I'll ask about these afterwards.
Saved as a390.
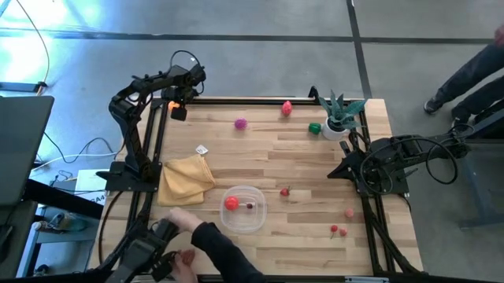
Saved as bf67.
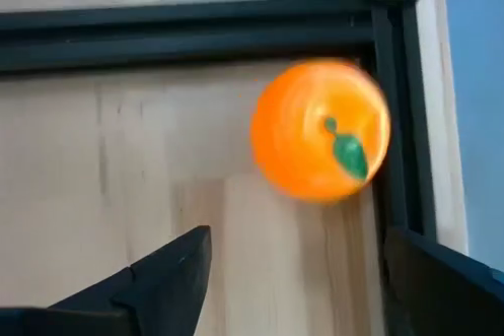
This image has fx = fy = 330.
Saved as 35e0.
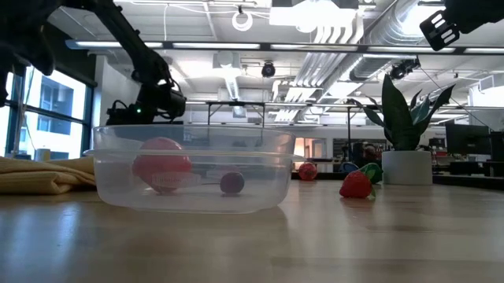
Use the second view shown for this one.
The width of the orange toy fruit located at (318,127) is 5 cm.
